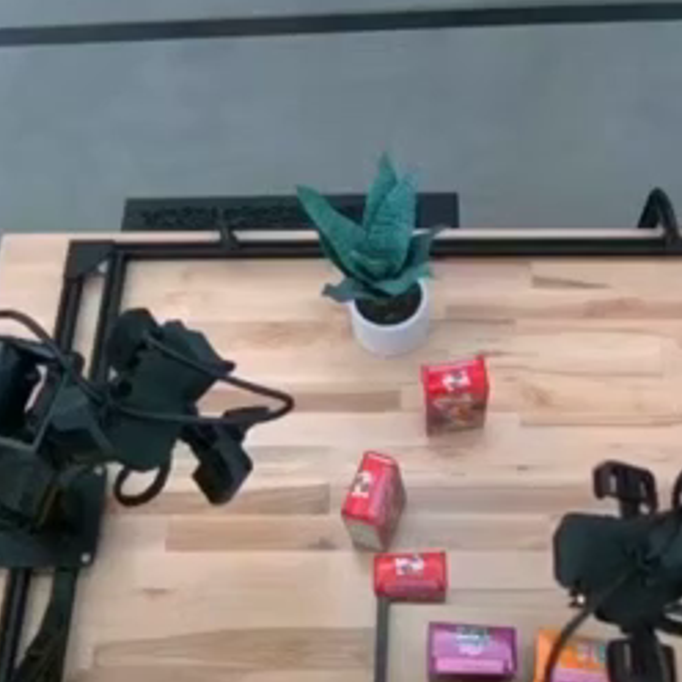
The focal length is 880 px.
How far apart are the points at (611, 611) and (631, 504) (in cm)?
8.8
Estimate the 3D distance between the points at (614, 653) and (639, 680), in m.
0.03
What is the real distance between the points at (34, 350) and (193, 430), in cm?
15.1
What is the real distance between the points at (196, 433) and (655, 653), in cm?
40.6
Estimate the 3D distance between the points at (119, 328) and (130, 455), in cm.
19.6
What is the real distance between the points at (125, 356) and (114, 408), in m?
0.18
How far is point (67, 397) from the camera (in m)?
0.62
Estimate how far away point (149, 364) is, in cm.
70.1
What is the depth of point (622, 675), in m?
0.63
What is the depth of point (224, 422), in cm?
74.2
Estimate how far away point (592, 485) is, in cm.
72.7
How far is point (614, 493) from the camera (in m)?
0.71
